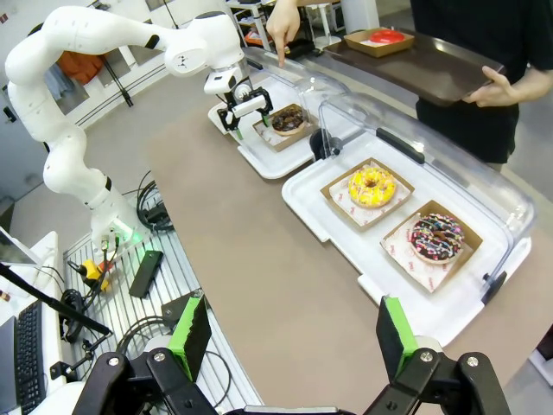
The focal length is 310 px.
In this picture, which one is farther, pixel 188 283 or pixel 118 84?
pixel 118 84

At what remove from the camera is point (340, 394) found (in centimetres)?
41.5

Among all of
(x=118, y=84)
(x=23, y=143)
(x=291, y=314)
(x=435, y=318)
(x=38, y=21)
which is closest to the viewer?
(x=435, y=318)

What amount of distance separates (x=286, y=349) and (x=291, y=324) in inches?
1.77

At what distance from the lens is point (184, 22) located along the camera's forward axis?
330.6cm

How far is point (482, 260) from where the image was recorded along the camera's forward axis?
455 millimetres

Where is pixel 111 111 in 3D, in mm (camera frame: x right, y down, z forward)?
(-2212, -1370, 3621)

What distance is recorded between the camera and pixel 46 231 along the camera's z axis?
2.488m

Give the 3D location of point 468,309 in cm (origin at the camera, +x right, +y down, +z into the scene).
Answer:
(30.1, 15.0, 41.2)

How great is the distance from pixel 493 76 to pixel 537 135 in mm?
1859

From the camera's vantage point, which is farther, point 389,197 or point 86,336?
point 86,336

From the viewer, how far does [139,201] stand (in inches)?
39.80

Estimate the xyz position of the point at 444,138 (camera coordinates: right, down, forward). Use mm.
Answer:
(261, -117, 430)

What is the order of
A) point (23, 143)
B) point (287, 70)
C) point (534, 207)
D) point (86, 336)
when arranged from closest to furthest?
1. point (534, 207)
2. point (287, 70)
3. point (86, 336)
4. point (23, 143)

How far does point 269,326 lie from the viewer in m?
0.519

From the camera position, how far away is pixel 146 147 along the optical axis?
39.94 inches

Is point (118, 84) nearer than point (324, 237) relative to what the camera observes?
No

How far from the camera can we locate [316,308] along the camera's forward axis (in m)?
0.515

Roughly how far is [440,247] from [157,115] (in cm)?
316.3

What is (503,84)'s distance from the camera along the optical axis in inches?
17.61

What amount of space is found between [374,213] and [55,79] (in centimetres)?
395.9

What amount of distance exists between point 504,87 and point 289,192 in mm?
499

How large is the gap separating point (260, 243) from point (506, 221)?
1.477 ft
